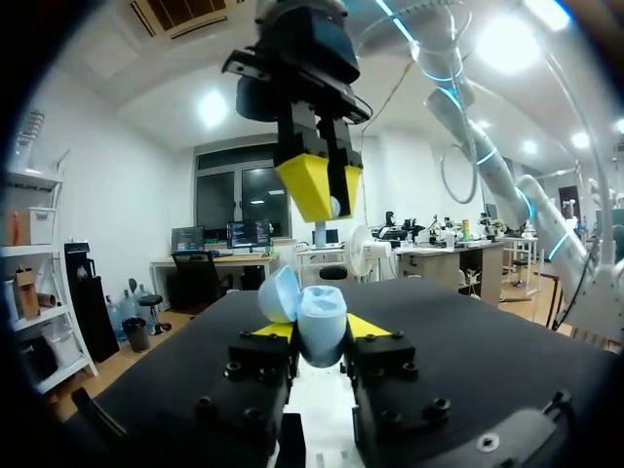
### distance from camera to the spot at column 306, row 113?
0.1 m

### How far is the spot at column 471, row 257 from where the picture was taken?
1.5 m

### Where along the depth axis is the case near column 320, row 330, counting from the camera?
0.1 m

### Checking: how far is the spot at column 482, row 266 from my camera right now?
1.4 m

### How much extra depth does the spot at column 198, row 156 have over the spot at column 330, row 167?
2.7 m

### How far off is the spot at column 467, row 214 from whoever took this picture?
2.6 m

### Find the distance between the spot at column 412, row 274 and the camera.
1.5 m

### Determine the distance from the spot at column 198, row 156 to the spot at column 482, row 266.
4.1 m

